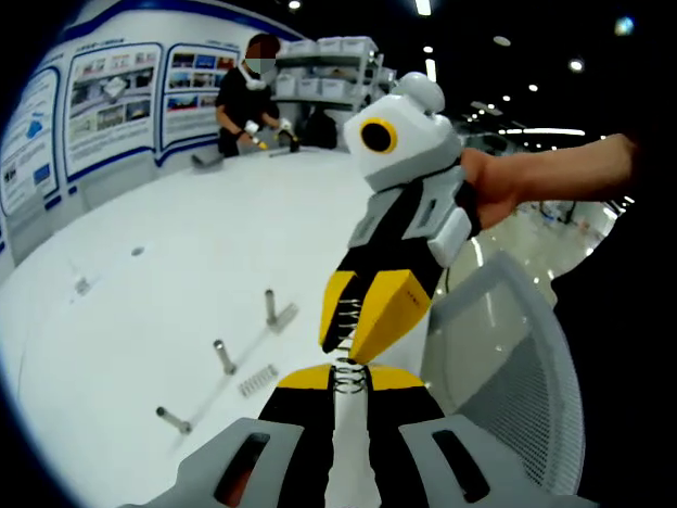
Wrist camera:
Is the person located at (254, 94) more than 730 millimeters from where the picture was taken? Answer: Yes.
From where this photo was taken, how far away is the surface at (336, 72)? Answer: I'd say 290.7 centimeters.
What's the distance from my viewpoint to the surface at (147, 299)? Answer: I'd estimate 28.6 centimeters.
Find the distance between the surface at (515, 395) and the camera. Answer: Around 15.6 centimeters.
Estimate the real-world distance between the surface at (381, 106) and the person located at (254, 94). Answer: That's roughly 148.7 centimeters.
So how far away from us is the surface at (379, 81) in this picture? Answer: Looks like 252.3 centimeters.
